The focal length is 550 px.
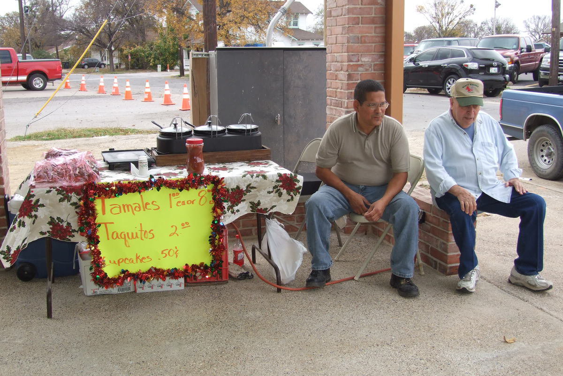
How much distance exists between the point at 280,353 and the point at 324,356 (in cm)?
24

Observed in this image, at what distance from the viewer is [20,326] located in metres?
3.27

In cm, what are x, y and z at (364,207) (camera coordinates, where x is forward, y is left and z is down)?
(375, -57, 14)

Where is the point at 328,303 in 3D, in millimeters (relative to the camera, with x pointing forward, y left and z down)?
(3574, -305, 752)

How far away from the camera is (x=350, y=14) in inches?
175

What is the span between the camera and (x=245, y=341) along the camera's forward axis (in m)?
3.11

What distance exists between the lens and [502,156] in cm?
392

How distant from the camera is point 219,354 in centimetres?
298

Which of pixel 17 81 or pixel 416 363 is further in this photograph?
pixel 17 81

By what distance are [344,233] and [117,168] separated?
2165 millimetres

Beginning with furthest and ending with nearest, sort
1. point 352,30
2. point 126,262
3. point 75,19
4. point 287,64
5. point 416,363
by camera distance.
point 75,19
point 287,64
point 352,30
point 126,262
point 416,363

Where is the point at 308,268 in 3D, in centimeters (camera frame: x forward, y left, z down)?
(419, -21, 61)

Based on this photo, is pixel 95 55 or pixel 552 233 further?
pixel 95 55

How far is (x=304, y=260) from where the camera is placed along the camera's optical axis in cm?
435

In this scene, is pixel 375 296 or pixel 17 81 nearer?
pixel 375 296

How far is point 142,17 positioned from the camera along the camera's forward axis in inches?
1719

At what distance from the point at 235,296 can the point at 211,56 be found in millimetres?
2860

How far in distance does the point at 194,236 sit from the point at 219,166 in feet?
1.85

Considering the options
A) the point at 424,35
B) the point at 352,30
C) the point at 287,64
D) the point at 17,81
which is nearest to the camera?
the point at 352,30

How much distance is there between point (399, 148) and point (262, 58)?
223cm

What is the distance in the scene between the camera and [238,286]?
385cm

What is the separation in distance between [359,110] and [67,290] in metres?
2.36

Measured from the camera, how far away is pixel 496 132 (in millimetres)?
3881
